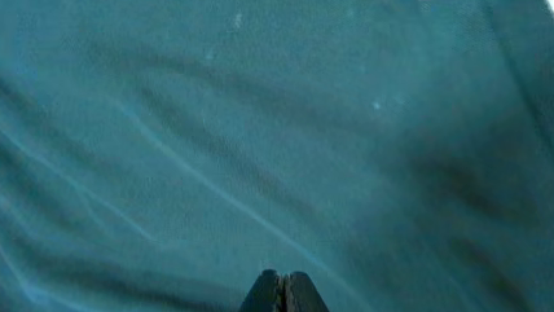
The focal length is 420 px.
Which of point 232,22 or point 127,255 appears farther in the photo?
point 127,255

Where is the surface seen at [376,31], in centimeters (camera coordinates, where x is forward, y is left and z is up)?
(18.1, -4.3, 5.5)

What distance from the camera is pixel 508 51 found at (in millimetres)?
162

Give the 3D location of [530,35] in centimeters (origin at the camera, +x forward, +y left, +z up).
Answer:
(15.7, -9.7, 4.6)

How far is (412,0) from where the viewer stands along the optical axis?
6.81 inches

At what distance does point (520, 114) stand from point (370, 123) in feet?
0.20

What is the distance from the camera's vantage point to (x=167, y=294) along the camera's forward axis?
256 mm

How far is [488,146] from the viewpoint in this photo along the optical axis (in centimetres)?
17.0

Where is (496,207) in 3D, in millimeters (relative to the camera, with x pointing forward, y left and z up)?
(173, -91, -21)

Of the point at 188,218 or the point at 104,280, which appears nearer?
the point at 188,218

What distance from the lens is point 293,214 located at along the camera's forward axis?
214mm

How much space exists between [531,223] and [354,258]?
78 millimetres

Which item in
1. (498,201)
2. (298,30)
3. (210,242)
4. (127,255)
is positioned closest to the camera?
(498,201)

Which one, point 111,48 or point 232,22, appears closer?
point 232,22

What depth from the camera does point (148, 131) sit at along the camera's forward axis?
0.25m

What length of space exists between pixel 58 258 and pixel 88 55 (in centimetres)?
14.1

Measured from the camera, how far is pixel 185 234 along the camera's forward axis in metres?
0.25

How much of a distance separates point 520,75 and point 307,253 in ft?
0.41

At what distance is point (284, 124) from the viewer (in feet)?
0.68

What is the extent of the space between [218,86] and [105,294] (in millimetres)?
160

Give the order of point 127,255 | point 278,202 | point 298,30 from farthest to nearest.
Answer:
point 127,255 > point 278,202 > point 298,30

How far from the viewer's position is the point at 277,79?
206mm
